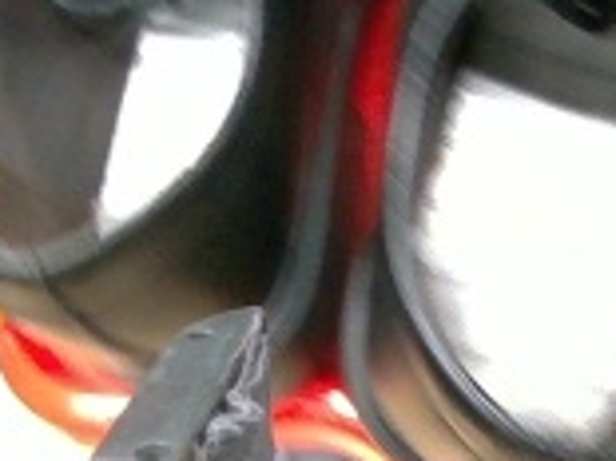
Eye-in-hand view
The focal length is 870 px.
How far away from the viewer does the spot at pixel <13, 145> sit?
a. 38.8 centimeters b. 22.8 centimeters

b.

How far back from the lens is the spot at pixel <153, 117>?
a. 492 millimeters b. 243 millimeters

b.

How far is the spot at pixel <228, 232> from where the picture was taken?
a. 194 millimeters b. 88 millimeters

a.

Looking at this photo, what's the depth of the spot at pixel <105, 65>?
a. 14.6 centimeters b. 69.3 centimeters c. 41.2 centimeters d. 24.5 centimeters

d.

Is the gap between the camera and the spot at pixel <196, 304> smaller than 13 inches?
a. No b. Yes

b.

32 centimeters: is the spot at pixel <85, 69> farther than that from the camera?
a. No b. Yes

a.

